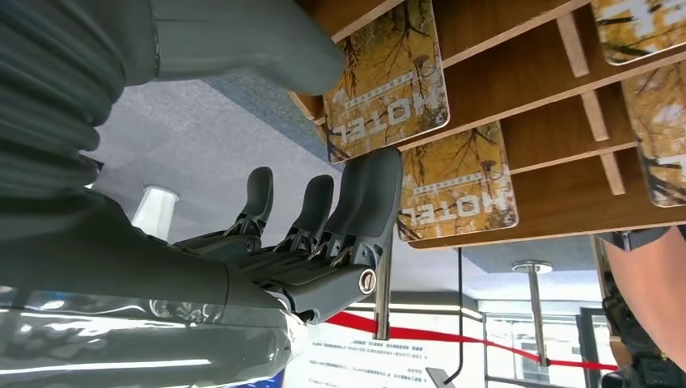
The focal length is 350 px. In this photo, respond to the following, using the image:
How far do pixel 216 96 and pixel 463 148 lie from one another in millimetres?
1665

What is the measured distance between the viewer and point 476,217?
0.439 ft

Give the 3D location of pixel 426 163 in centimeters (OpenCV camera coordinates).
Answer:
(3.6, -1.5, 15.0)

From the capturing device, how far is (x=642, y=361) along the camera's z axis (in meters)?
1.456

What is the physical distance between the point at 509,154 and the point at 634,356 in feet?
6.497

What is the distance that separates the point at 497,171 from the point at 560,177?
0.032 m

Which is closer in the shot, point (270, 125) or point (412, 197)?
point (412, 197)

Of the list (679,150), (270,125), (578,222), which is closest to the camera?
(679,150)

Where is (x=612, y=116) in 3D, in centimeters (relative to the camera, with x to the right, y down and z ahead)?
(8.8, -2.7, 11.2)

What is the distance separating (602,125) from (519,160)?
27 millimetres

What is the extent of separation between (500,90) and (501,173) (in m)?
0.030

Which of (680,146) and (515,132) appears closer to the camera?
(680,146)

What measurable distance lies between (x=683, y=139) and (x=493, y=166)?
52mm

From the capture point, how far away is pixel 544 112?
128mm

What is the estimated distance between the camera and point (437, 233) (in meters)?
0.144

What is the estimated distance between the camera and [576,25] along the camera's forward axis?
9.7cm

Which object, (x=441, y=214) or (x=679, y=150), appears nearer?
(x=679, y=150)

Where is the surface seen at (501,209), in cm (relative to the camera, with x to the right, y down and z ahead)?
(5.9, 0.4, 12.9)

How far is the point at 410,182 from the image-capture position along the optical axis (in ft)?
0.506

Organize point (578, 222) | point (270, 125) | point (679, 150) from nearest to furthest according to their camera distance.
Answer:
point (679, 150) < point (578, 222) < point (270, 125)

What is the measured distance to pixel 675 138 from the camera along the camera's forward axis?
3.94 inches

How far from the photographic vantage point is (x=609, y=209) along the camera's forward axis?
125 mm

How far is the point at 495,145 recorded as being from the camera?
5.21 inches
